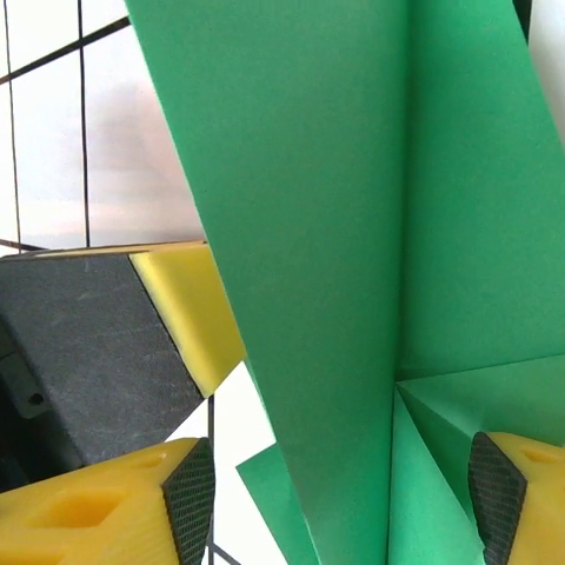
| lateral correction for the paper seen at (393,212) | right 0.010 m |
| end effector to the paper seen at (393,212) axial | 0.022 m |
| gripper line to the paper seen at (393,212), vertical (wrist cam) | up 0.044 m |
